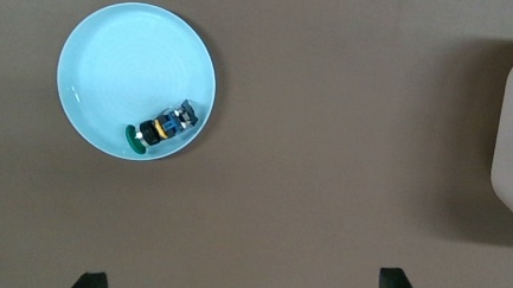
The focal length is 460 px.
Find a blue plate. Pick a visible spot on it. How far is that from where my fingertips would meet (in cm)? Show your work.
Where the fingertips would meet: at (247, 279), depth ≈ 16.4 cm
Blue plate: at (134, 59), depth ≈ 54.5 cm
Ahead = object depth - fingertip depth = 54.5 - 16.4 = 38.1 cm
Right of the fingertips ≈ -15.8 cm
Down from the fingertips ≈ -11.7 cm
Distance = sqrt(ahead^2 + right^2 + down^2) = sqrt(38.1^2 + (-15.8)^2 + (-11.7)^2) = 42.9 cm
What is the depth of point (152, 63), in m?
0.546
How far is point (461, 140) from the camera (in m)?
0.560
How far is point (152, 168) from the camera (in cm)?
57.1
